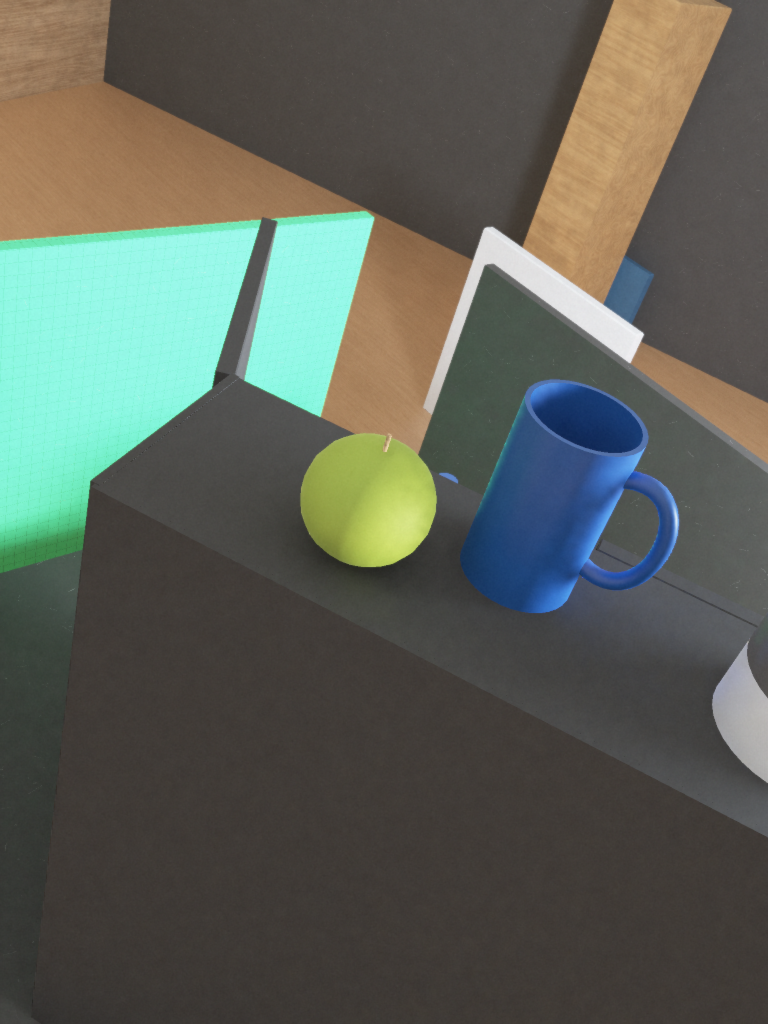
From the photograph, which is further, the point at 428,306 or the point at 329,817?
the point at 428,306

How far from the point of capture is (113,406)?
145.7 cm

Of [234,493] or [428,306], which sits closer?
[234,493]

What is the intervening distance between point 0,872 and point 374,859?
1.875 feet

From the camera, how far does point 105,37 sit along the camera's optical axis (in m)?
5.12

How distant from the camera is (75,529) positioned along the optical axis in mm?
1564

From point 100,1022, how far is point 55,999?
0.05m

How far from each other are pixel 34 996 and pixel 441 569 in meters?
0.61

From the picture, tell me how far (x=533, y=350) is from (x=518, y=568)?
105.1 centimetres

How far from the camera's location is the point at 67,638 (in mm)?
1278

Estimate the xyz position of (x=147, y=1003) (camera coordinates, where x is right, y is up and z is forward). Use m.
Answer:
(-0.189, -0.393, 0.831)

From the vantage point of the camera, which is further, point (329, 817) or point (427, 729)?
point (329, 817)

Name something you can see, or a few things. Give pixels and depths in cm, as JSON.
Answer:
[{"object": "mug", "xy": [561, 499], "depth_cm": 52.6}]

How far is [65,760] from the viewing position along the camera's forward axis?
2.310ft

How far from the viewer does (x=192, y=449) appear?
0.61 meters

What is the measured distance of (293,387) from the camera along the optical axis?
5.505 ft

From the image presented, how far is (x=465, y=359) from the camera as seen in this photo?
1.67 meters

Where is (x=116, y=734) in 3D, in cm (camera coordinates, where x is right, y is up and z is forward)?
(-17.1, -14.2, 66.5)
